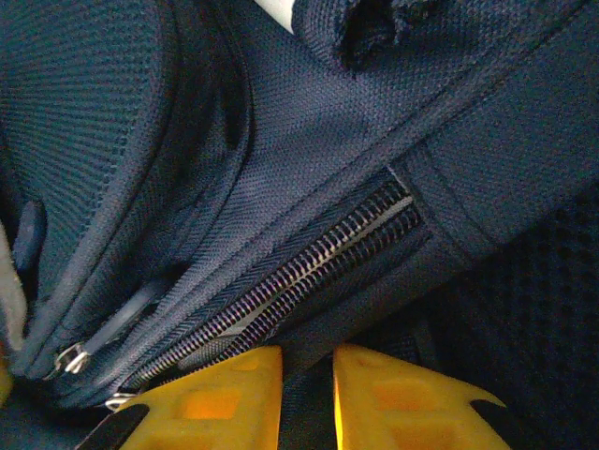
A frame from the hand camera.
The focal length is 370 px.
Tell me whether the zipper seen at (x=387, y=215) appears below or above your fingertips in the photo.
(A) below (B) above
(B)
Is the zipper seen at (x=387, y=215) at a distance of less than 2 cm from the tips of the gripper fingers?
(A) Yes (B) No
(B)
